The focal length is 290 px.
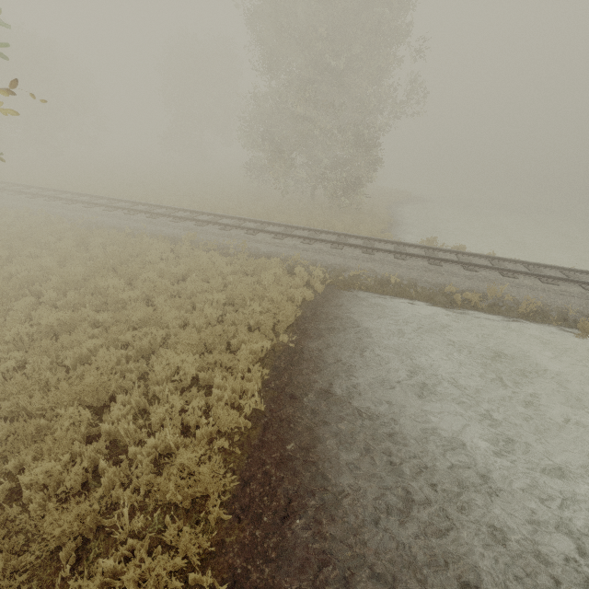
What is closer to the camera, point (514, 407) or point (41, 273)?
point (514, 407)

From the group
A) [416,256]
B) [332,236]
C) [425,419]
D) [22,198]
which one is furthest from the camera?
[22,198]

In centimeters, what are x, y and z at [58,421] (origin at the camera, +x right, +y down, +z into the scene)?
(-408, 220, 509)

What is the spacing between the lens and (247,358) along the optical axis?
23.0 ft

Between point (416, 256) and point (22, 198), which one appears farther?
point (22, 198)

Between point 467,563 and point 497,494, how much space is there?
1.41m

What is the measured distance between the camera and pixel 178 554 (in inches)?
141

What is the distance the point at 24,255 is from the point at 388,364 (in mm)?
13409

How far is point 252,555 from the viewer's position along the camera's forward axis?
12.7 feet

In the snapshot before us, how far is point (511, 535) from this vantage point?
14.6 ft

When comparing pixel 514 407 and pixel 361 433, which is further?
pixel 514 407

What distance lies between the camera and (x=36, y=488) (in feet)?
13.5

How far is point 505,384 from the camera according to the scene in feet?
24.7

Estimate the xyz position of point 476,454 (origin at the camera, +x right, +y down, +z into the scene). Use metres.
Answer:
(3.47, 3.05, 5.62)

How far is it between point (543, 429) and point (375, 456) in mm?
4032

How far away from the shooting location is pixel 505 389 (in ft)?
24.1

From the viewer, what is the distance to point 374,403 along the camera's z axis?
21.1ft

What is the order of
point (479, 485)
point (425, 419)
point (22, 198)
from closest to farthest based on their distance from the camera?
1. point (479, 485)
2. point (425, 419)
3. point (22, 198)

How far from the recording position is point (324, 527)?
4.25 metres

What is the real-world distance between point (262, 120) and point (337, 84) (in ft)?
25.1

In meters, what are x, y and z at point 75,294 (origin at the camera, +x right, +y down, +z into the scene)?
(-6.10, 0.01, 8.19)
